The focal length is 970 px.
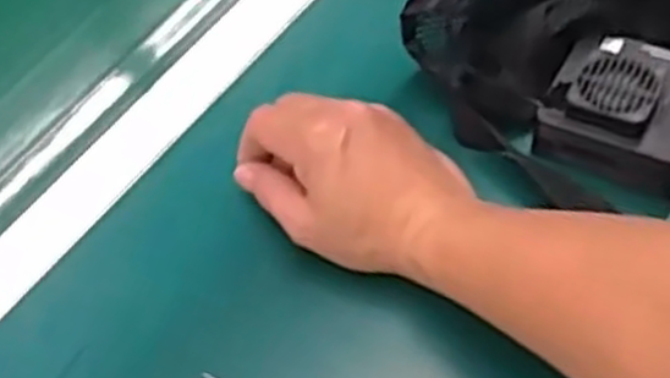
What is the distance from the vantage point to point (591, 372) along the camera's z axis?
39.3cm

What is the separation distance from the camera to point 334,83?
60.8cm

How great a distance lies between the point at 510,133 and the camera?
55.2 cm

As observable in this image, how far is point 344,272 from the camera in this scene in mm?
511

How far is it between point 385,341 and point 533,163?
13.6cm

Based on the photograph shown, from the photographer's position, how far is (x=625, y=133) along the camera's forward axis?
0.515 metres

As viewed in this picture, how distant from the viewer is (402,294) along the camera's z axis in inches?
19.68

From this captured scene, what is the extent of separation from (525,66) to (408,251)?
0.138m

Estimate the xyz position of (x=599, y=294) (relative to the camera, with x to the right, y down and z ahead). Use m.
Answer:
(0.101, 0.041, 0.392)

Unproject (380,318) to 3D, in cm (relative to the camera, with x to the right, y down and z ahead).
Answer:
(2.2, 6.6, 49.6)

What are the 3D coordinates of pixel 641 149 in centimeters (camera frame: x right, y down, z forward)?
(15.2, -1.9, 51.4)

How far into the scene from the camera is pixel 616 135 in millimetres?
517

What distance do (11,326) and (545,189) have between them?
11.99 inches

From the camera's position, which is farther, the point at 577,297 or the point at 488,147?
the point at 488,147

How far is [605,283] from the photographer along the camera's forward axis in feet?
1.285

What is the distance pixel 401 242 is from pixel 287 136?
0.079 metres

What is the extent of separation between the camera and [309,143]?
1.590 ft

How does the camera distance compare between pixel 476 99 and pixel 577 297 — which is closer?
pixel 577 297

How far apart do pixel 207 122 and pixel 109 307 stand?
0.423 ft

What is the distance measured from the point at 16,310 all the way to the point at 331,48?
0.250m
